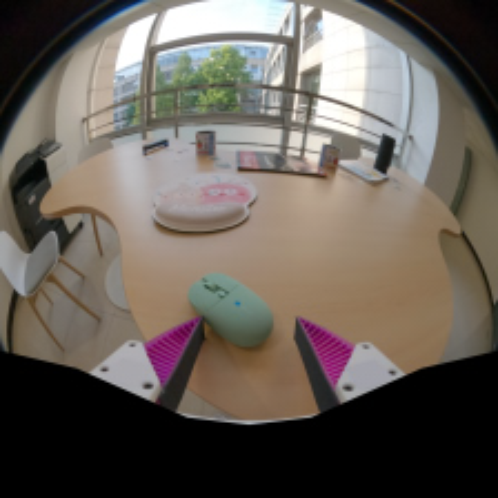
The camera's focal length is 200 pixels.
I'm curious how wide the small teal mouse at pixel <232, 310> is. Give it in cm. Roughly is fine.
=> I'd say 5 cm.
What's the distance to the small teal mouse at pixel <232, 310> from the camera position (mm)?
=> Depth: 177 mm.
